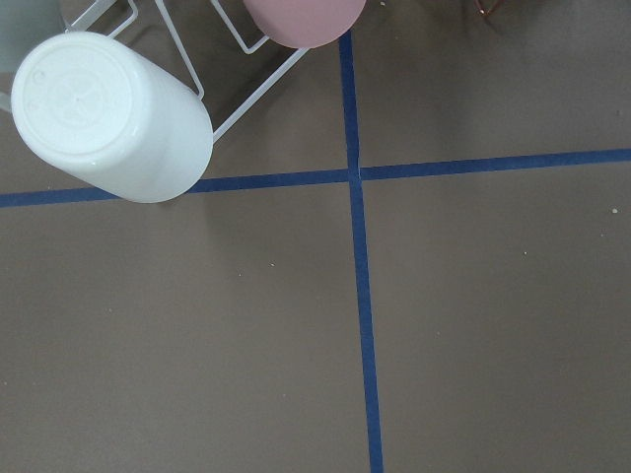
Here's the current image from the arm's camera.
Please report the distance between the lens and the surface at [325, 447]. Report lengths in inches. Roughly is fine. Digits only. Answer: 14
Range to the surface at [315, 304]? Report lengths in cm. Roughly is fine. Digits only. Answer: 35
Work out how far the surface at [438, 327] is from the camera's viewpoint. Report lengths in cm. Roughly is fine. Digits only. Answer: 35
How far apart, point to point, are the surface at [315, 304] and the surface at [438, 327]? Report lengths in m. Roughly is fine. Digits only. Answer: 0.09
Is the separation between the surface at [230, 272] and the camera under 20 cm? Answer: no
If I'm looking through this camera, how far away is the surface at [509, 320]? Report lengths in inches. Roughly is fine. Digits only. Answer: 14
